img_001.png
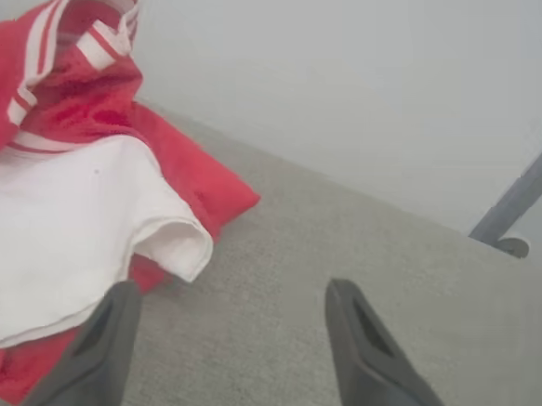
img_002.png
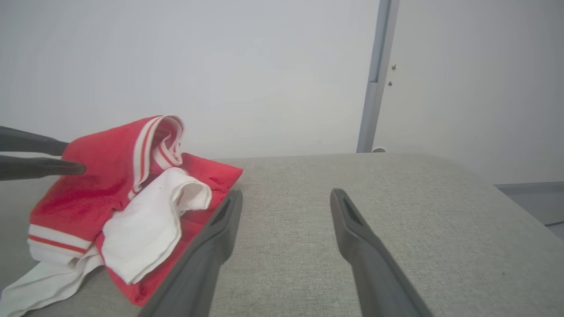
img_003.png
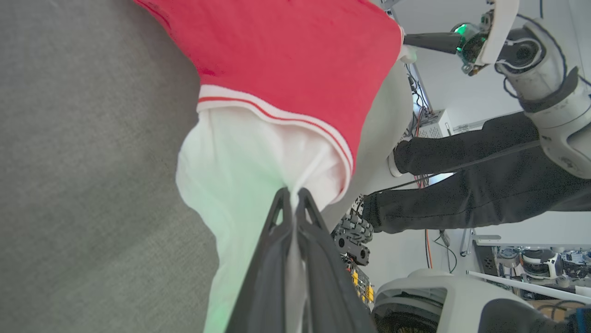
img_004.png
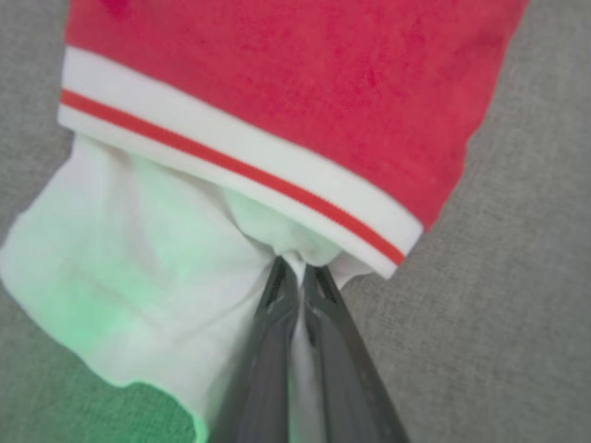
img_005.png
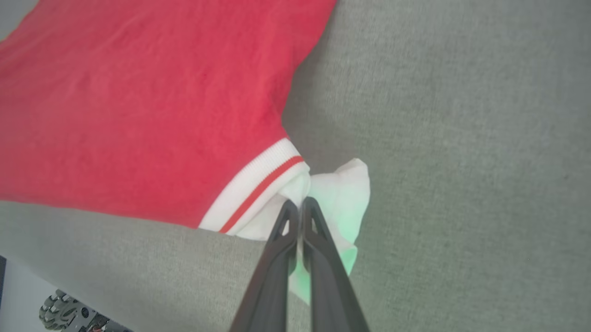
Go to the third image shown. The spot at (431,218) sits 29.3 inches from the camera.
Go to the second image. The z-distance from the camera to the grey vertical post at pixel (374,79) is 21.6 inches.
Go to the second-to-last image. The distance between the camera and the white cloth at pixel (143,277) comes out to 3.4 inches.
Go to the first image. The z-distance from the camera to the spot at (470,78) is 19.4 inches.
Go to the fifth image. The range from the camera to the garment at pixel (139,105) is 7.2 inches.
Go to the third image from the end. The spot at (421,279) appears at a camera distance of 14.4 inches.
